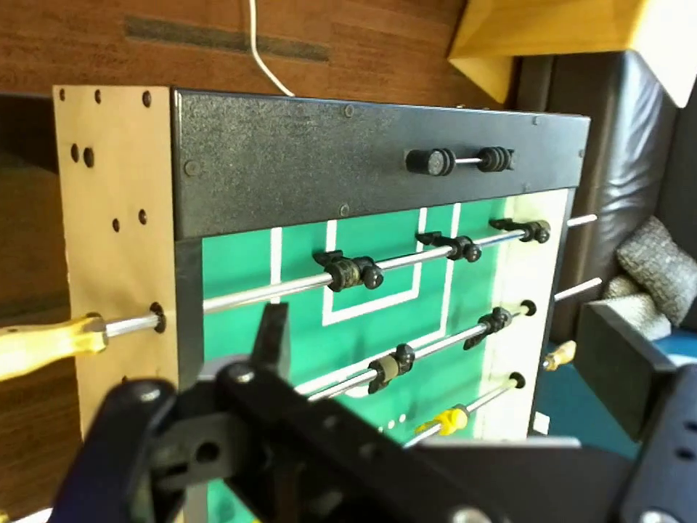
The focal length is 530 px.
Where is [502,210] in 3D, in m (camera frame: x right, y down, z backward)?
(0.286, -0.096, -1.005)

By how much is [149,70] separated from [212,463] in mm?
1388

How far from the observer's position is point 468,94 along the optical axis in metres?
2.363

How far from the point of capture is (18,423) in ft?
4.307

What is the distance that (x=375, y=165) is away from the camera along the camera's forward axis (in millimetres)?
575

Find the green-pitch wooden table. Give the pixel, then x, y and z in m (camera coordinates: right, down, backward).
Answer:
(291, 159), at (-0.053, -0.095, -0.492)

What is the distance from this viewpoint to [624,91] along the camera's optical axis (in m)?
2.156

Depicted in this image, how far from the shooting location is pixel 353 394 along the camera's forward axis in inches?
32.92

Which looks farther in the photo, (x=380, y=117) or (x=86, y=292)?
(x=86, y=292)

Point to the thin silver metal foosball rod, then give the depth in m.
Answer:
(267, 292), 0.545 m

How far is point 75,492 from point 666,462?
9.1cm

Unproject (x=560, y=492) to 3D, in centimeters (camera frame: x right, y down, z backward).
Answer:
(3.4, 3.7, -8.6)

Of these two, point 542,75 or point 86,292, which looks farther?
point 542,75

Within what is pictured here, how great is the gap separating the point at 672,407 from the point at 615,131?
2405 millimetres

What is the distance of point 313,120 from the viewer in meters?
0.500

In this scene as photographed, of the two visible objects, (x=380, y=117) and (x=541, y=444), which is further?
(x=380, y=117)

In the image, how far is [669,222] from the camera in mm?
2709

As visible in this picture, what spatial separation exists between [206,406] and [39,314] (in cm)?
137.3

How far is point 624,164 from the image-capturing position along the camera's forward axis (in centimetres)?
232.7
